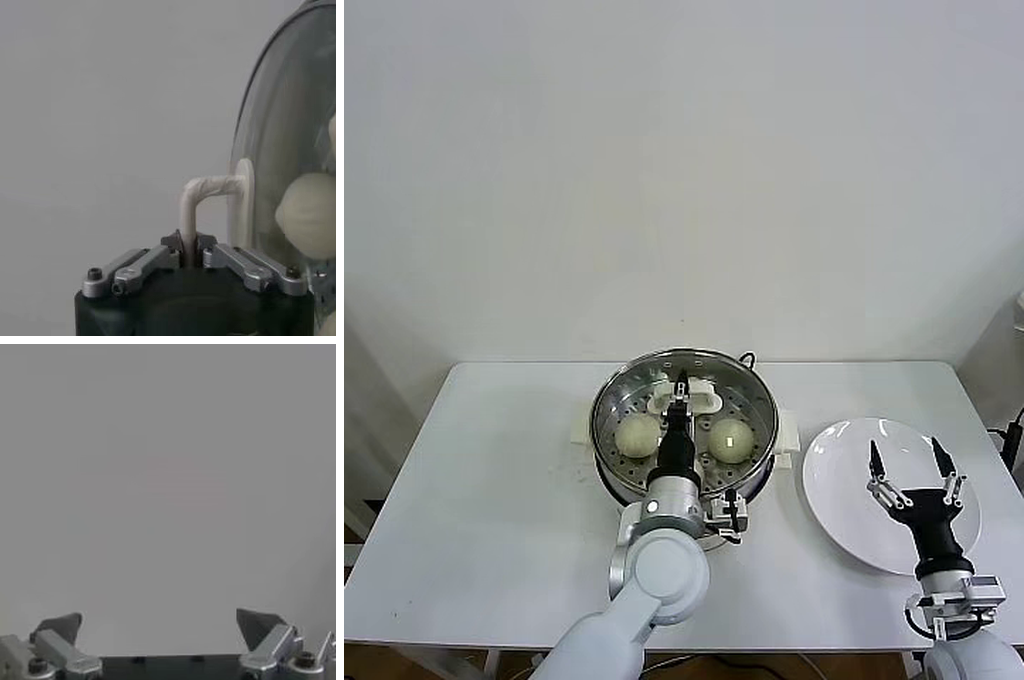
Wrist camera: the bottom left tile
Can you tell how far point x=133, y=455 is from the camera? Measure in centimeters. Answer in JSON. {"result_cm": 61.2}
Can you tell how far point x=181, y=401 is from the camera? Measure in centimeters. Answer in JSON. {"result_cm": 62.4}
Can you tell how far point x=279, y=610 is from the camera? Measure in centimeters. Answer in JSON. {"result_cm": 61.5}
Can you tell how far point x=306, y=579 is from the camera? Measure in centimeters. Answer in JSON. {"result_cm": 62.2}
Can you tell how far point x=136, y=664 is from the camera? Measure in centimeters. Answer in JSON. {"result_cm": 16.9}
